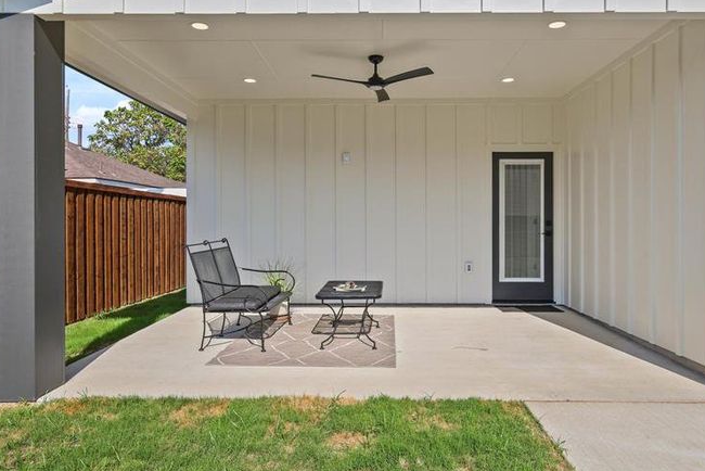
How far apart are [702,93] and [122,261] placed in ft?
22.6

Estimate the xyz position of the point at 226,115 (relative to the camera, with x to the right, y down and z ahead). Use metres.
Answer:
(-1.81, -1.73, 6.37)

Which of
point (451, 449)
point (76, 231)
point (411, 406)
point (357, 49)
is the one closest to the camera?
point (451, 449)

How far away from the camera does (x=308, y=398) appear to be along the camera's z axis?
9.98 feet

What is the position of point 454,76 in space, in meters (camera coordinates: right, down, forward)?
(1.23, -1.90, 5.12)

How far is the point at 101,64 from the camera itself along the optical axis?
459 cm

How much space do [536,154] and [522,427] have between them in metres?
4.57

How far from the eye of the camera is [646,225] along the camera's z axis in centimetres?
407

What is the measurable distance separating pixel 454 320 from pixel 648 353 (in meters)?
2.04

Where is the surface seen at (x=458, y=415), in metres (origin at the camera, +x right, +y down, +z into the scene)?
(0.67, 1.13, 2.75)

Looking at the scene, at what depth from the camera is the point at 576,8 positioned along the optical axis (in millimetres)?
2926

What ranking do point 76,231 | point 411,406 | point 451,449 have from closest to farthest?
point 451,449
point 411,406
point 76,231

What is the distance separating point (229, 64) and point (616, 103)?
4.25 m

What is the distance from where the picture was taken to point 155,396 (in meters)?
3.18

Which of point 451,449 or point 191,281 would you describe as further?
point 191,281

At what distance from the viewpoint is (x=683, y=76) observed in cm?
349

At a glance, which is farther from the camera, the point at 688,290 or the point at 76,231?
the point at 76,231

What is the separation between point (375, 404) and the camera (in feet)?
9.59

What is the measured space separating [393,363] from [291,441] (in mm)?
1477

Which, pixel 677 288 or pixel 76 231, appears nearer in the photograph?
pixel 677 288

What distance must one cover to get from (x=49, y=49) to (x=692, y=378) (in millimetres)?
5465

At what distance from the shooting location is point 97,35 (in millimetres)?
4018

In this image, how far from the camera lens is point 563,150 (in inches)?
236
